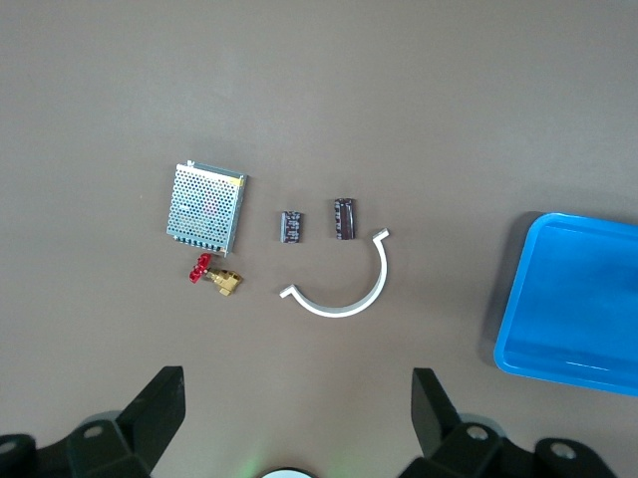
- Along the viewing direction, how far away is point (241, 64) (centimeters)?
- Approximately 57.7 centimeters.
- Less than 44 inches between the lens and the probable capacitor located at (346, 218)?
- yes
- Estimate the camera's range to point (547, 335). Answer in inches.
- Close to 24.7 inches.
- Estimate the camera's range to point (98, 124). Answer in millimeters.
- I'd estimate 607 millimeters.
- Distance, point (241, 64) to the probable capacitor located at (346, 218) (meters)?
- Straight line: 0.280 meters.
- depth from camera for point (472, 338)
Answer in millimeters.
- That's 639 millimeters.
